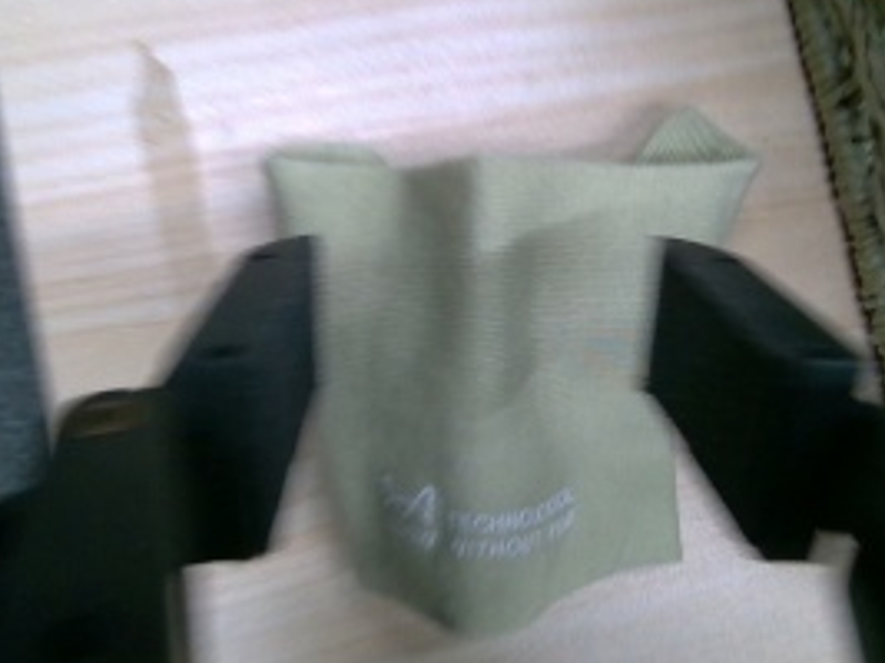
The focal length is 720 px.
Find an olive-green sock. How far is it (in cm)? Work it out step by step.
Position in the image: (488, 396)
Edge pixels: (509, 157), (538, 610)
Size in pixels = √((538 - 509)² + (610 - 157)²) = 454 px
Physical size ≈ 9.2 cm
Depth = focal length · physical size / size in pixels = 720 · 9.2 / 454 = 14.6 cm
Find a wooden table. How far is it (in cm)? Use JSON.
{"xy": [399, 34], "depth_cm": 15.3}
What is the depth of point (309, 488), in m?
0.144
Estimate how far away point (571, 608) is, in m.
0.148
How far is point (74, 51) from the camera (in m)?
0.145
